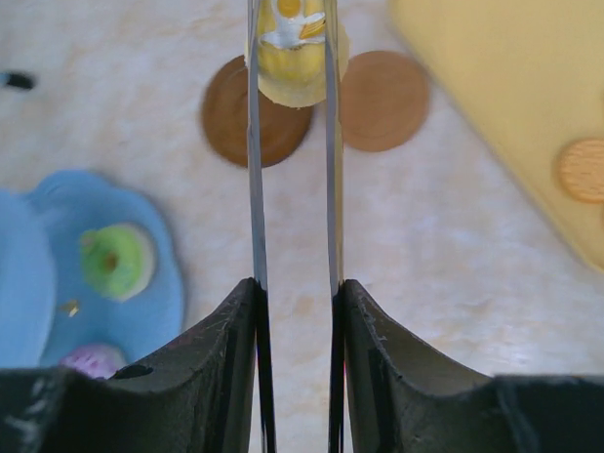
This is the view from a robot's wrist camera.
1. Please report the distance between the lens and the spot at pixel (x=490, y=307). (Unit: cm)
31.8 cm
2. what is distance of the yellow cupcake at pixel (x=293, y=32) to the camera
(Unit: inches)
6.0 in
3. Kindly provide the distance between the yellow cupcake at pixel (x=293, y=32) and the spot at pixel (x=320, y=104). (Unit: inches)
9.1 in
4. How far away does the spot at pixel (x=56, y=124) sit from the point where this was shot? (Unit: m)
0.460 m
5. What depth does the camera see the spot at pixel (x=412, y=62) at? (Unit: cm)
35.6 cm
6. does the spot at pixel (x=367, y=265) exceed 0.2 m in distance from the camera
Yes
